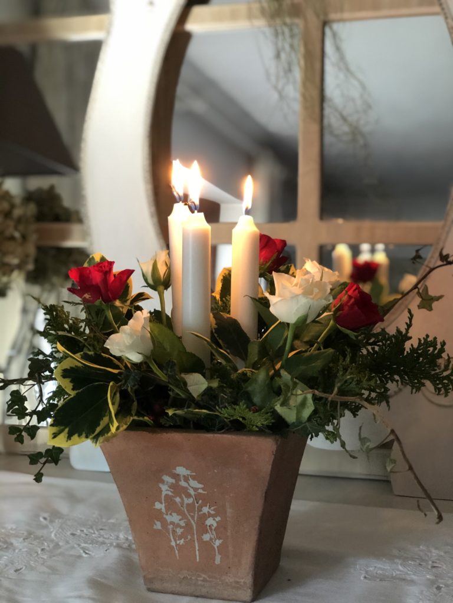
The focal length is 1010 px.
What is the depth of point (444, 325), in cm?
107.0
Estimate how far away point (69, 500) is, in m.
1.036
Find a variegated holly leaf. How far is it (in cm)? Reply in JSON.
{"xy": [84, 414], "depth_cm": 75.4}
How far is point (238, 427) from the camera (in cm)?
77.9
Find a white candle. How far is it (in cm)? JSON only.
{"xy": [197, 275], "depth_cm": 79.2}
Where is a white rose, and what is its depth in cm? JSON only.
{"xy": [298, 296], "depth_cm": 72.4}
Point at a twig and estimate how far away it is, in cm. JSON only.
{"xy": [392, 433], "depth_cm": 71.2}
